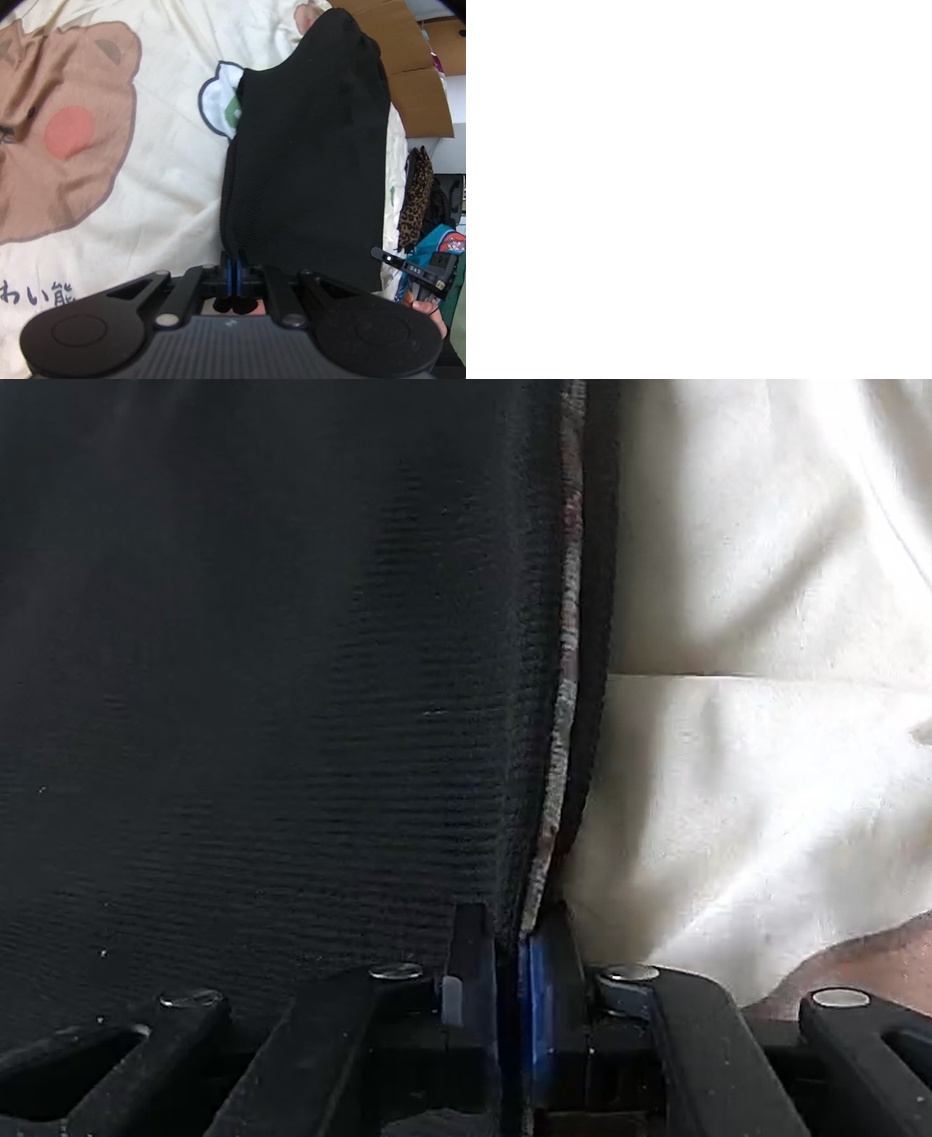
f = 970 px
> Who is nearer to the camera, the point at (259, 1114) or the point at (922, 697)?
The point at (259, 1114) is closest.
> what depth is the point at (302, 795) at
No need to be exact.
It's about 197 mm away.
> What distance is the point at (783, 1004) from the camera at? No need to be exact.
The depth is 134 mm.
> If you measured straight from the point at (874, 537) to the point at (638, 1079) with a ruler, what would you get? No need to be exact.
Around 96 mm, point to point.
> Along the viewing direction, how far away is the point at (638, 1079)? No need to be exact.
The depth is 91 mm.
